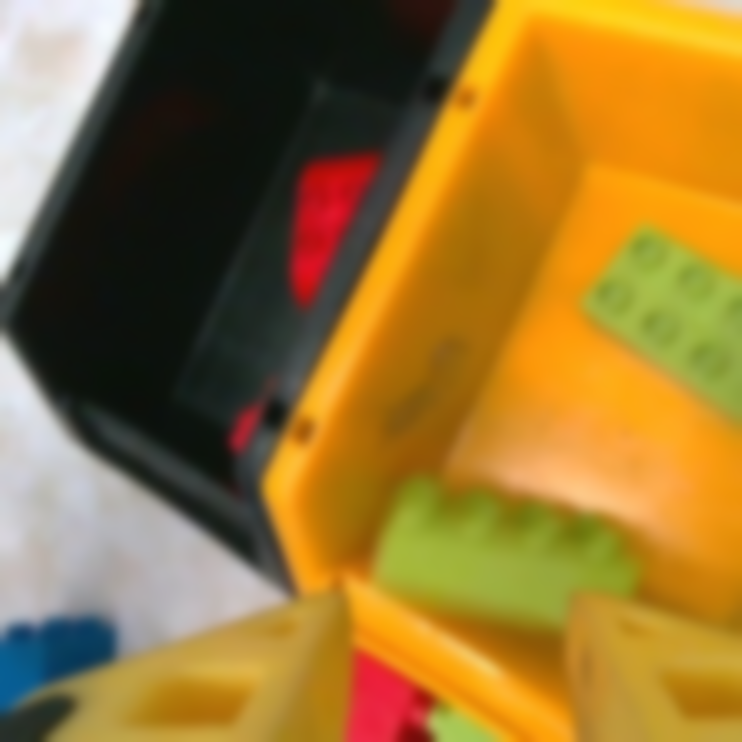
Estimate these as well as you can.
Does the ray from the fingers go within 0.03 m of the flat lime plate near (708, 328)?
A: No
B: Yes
A: No

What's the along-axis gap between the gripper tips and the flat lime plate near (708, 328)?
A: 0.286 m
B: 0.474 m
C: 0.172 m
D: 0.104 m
D: 0.104 m

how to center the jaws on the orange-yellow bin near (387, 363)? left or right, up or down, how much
left 0.017 m and up 0.000 m

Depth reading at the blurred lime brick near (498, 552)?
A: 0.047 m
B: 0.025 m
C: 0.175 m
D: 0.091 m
C: 0.175 m

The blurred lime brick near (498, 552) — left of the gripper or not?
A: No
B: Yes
A: No

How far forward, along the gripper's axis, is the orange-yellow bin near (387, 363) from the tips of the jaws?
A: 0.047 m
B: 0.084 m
B: 0.084 m

